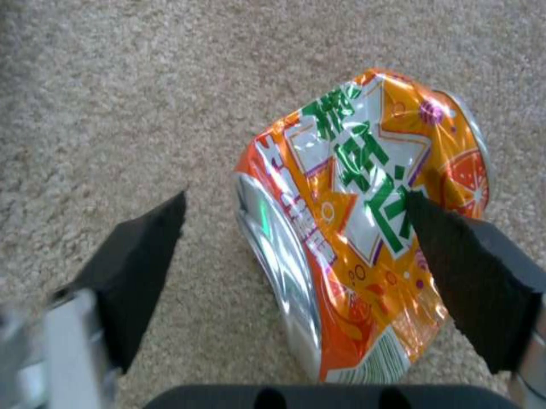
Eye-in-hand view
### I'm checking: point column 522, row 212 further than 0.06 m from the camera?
yes

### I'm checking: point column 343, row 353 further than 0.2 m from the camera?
no

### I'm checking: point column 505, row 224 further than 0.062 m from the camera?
yes

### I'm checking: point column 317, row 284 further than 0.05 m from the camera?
yes

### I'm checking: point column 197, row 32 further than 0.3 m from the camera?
no

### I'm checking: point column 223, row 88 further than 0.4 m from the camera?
no

